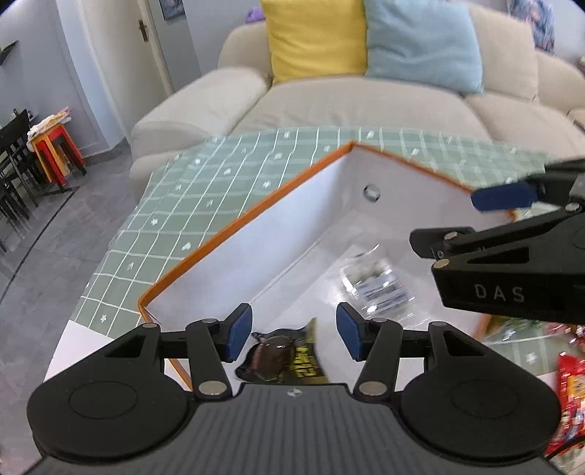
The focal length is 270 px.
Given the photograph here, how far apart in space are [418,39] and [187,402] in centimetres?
105.8

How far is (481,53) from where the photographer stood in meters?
0.64

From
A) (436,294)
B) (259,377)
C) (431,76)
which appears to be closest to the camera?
(259,377)

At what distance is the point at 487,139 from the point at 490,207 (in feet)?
1.85

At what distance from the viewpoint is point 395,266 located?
314 mm

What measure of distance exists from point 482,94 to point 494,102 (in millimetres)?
66

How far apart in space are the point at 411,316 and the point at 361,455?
0.851ft

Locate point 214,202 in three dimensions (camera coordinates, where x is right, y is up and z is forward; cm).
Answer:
(-13.5, 7.0, 45.1)

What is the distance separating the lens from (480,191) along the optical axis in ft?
0.50

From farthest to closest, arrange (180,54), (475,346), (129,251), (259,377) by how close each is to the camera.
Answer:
(180,54) > (129,251) > (259,377) > (475,346)

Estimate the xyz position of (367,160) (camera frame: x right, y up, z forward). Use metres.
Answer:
(0.088, 0.101, 0.309)

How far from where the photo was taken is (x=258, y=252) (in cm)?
27.8

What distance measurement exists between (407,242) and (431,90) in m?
0.69

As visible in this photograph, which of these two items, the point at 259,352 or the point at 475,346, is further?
the point at 259,352

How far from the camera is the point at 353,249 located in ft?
1.12

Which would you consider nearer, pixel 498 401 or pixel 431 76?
pixel 498 401

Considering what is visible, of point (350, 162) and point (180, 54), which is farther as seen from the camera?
point (180, 54)

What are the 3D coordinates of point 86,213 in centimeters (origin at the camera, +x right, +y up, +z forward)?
(-127.9, 18.6, 132.1)

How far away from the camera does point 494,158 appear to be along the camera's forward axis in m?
0.46

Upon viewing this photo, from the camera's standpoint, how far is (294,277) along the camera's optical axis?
0.33 metres

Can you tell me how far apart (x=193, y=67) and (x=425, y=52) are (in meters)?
2.17

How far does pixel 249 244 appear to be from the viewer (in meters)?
0.26

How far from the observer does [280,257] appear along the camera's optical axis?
1.024 ft
